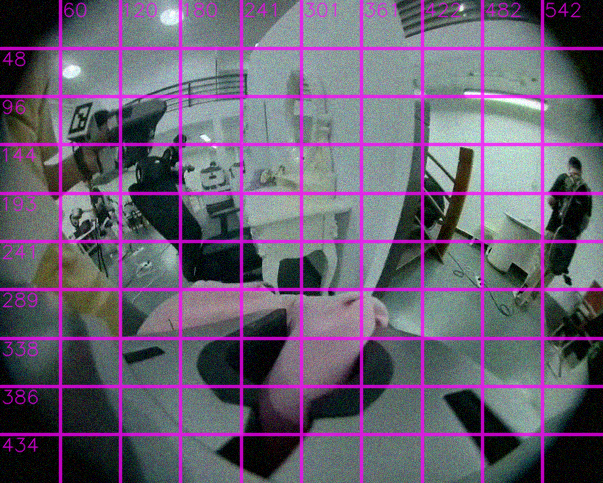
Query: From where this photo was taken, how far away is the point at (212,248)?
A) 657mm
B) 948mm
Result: A
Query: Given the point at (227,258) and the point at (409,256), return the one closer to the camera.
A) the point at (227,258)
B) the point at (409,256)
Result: A
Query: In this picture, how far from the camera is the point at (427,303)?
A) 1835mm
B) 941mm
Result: B
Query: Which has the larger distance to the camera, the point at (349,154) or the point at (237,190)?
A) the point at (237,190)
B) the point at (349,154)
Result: A
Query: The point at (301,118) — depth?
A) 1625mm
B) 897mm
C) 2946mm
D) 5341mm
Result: B
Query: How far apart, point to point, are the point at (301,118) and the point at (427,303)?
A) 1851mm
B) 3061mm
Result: A
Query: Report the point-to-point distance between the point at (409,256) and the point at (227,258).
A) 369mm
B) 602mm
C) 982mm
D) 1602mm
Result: D
